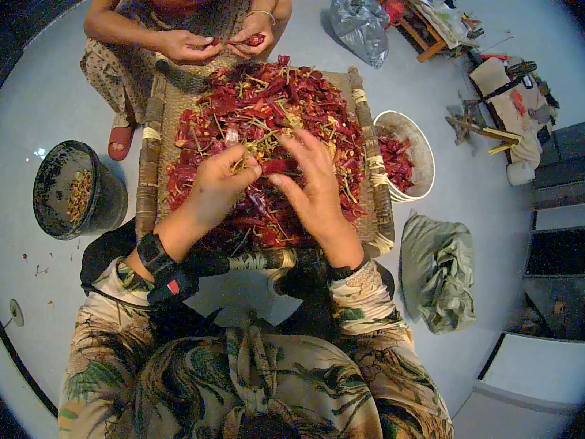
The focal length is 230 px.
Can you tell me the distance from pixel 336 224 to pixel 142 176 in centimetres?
34.7

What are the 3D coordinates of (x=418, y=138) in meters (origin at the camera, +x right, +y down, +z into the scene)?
(0.449, -0.288, 0.675)

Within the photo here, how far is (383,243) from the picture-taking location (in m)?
0.503

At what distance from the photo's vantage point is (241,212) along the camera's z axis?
17.10 inches

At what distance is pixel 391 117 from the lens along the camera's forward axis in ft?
2.196

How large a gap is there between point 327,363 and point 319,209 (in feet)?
0.656

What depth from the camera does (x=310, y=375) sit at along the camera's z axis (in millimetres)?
211

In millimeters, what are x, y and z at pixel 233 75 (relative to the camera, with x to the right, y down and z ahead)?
(-158, -381, 495)

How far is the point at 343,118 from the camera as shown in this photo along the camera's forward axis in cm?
50.3

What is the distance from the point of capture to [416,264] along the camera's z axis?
34.17 inches

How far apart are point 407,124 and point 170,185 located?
74.0 centimetres

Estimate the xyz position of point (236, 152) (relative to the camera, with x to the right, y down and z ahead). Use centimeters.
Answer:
(-7.1, -8.4, 26.9)

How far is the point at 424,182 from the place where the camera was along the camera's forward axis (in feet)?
2.303

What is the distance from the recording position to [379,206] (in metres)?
0.528

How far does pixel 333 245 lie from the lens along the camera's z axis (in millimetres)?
313
